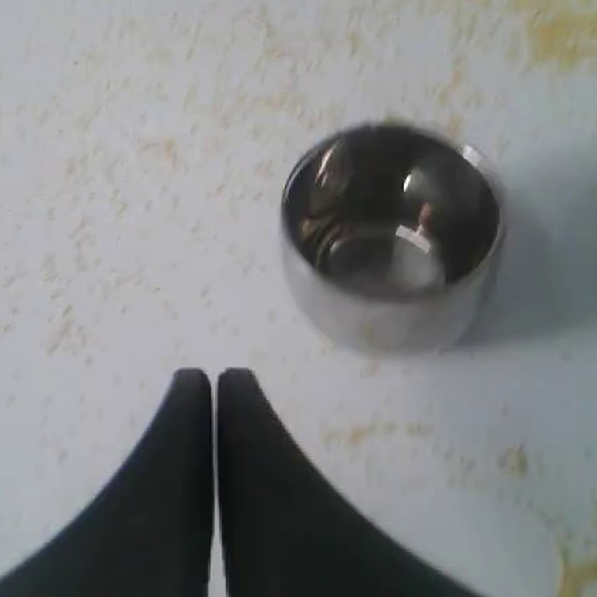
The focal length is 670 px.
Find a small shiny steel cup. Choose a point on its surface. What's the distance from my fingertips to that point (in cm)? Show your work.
Where the fingertips would meet: pixel (212, 418), depth ≈ 12.0 cm
Small shiny steel cup: pixel (393, 221), depth ≈ 25.7 cm
Ahead = object depth − fingertip depth = 25.7 − 12.0 = 13.7 cm
Right of the fingertips ≈ 7.1 cm
Down from the fingertips ≈ -3.9 cm
Straight-line distance = √(ahead² + right² + down²) = √(13.7² + 7.1² + (-3.9)²) = 15.9 cm
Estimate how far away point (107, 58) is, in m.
0.362
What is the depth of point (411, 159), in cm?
22.3
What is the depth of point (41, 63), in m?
0.371
